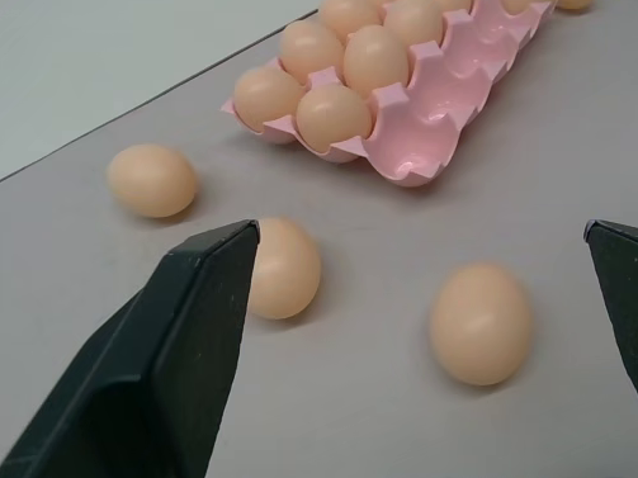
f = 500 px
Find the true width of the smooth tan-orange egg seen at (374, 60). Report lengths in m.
It measures about 0.038 m.
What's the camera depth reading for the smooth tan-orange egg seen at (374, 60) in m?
The camera is 0.279 m from the smooth tan-orange egg seen at (374, 60).
